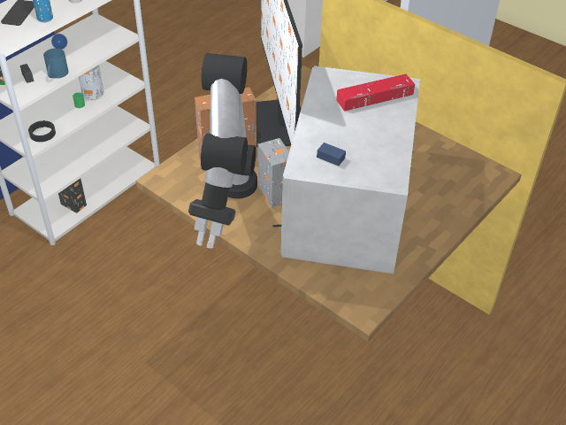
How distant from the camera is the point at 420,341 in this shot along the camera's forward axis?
2841 mm

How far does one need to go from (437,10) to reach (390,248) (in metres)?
1.676

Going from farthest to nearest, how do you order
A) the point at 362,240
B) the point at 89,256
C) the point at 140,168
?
the point at 140,168 > the point at 89,256 > the point at 362,240

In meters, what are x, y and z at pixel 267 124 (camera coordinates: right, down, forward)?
(-0.048, -0.271, 2.458)

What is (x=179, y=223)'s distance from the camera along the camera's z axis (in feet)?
10.579

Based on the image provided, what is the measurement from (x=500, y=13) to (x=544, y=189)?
1.331 meters

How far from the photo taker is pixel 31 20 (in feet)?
8.709

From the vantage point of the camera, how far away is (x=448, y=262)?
2919 millimetres

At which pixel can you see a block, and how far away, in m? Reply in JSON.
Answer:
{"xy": [331, 154], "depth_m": 1.919}

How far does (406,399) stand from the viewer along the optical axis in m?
2.673

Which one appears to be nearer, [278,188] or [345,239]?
[345,239]

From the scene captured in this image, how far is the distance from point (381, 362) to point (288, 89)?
110.4 cm

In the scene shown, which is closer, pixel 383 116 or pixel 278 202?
pixel 383 116

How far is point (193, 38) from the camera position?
416.1cm

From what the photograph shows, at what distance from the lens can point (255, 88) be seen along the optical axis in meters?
3.866

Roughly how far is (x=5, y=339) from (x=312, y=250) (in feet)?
4.416

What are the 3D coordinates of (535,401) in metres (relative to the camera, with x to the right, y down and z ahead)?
(0.847, 0.633, 2.677)

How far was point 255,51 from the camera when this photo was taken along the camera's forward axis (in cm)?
408.7
